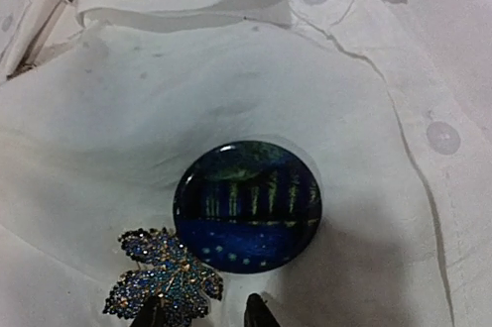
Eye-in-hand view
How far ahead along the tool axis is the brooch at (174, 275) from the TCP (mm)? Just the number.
15
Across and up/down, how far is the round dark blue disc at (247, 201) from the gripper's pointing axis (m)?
right by 0.013 and up by 0.027
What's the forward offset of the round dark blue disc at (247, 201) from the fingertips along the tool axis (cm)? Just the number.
2.0
